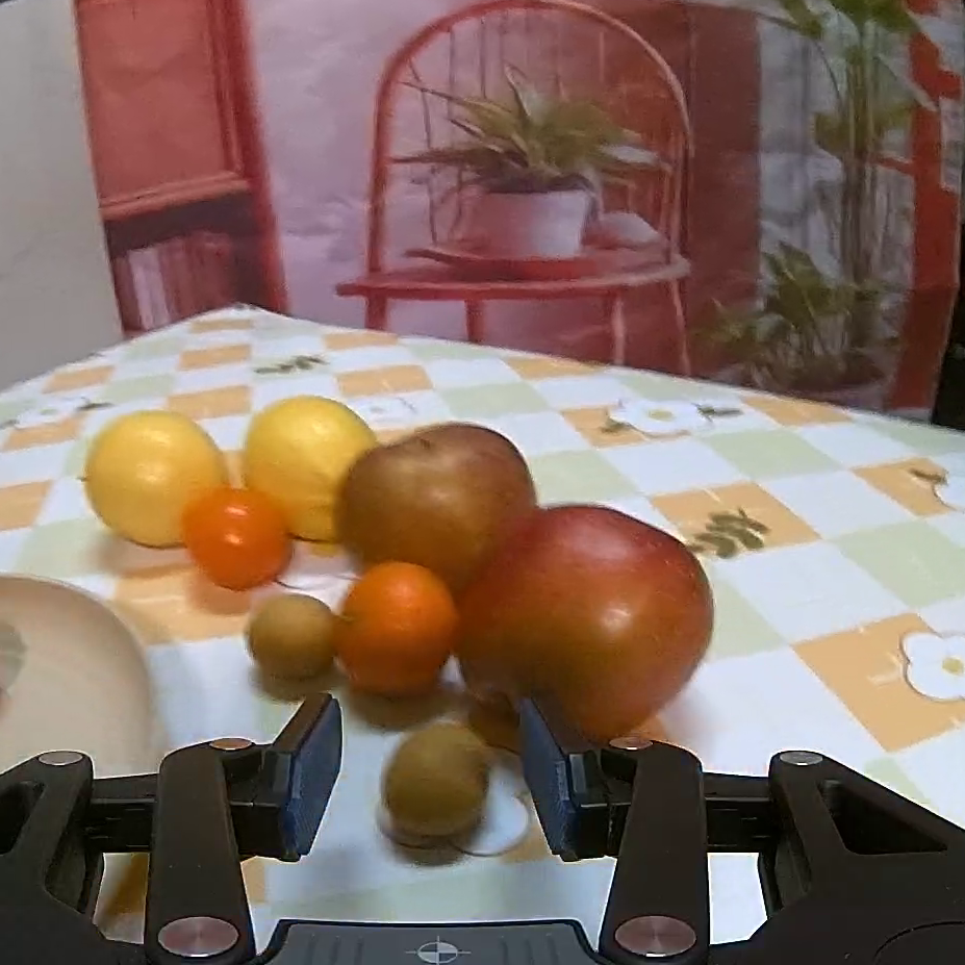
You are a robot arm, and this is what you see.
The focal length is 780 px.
After a 180-degree roll of the camera about its lens axis, is the small orange fruit at x=398, y=618 pictured to the left or right of the big glossy red apple at x=588, y=609?

right

In standard image coordinates, where y grows downward, which of the small orange fruit at x=398, y=618 or the small brownish fruit at x=438, y=769 has the smaller y value?

the small orange fruit

As the camera sees it, on which side, right or left, is the big glossy red apple at x=588, y=609 free to be touched without a sideways swipe also catching the small brownish fruit at x=438, y=769?

right

